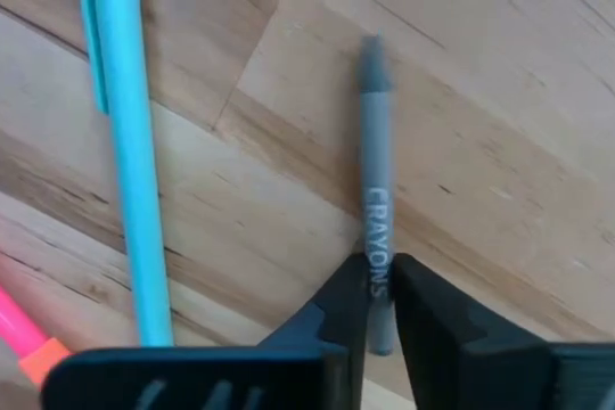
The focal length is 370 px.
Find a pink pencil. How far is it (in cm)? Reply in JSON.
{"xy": [39, 351], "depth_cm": 10.6}
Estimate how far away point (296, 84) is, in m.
0.098
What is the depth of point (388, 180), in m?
0.100
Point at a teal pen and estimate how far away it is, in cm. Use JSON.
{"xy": [122, 74], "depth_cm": 9.1}
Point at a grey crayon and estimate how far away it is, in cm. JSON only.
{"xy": [376, 85], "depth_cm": 9.5}
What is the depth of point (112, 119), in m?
0.094
